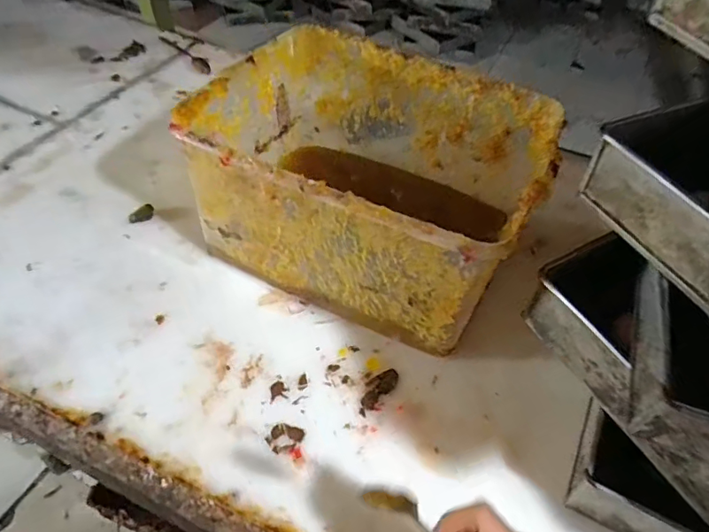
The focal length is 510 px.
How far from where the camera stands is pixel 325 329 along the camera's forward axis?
0.579 m

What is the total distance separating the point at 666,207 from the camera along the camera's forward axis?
37.5cm

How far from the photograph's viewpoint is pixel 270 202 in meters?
0.504

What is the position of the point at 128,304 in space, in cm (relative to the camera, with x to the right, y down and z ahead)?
(-25.8, 4.5, 57.9)

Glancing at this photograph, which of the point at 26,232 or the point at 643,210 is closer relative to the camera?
the point at 643,210

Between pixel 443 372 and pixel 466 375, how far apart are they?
0.082 feet

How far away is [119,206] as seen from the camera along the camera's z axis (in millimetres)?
680

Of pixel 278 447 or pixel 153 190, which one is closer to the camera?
pixel 278 447

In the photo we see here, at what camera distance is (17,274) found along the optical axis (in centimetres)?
59.4

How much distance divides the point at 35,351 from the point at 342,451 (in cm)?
33.5

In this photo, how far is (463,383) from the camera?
54.4 cm

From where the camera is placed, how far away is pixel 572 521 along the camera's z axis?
45.7cm

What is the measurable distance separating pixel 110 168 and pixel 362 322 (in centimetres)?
43.8

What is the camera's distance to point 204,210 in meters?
0.570

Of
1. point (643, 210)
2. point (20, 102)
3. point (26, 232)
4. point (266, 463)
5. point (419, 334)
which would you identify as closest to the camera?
point (643, 210)

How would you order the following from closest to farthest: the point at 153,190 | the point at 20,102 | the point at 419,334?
the point at 419,334, the point at 153,190, the point at 20,102

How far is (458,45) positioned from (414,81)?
2.300 metres

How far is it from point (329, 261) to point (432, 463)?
22.5 cm

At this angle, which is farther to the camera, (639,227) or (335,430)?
(335,430)

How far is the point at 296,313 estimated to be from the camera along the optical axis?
590mm

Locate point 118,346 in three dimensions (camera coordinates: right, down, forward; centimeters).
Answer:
(-25.4, 8.7, 54.4)

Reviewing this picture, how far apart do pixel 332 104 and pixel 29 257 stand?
0.436m

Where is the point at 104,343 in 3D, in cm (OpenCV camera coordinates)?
(-27.0, 8.4, 54.4)
